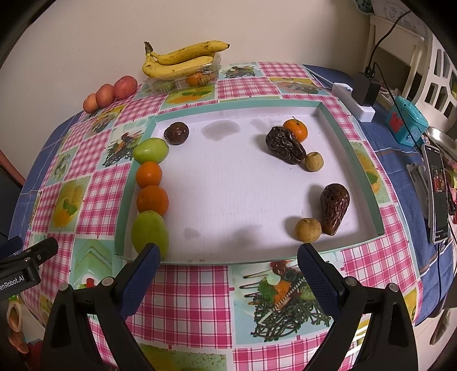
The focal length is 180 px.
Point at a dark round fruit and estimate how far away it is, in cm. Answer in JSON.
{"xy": [176, 133], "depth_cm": 21.9}
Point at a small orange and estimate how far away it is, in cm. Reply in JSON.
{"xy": [297, 130], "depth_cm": 19.7}
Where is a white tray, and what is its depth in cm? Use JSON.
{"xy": [337, 134], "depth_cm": 20.0}
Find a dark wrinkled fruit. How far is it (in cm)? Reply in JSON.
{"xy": [334, 207], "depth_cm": 14.4}
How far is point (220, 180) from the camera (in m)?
0.202
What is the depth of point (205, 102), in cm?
28.4
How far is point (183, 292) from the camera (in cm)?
14.7
